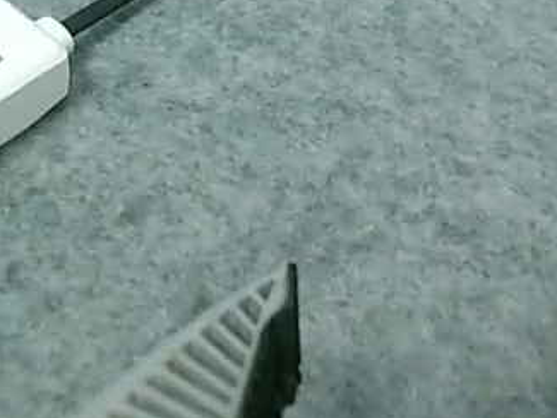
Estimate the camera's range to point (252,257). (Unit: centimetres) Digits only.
20
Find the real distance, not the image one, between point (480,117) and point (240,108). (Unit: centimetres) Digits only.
8
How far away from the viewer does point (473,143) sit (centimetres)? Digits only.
23
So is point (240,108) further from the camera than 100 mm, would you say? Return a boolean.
True
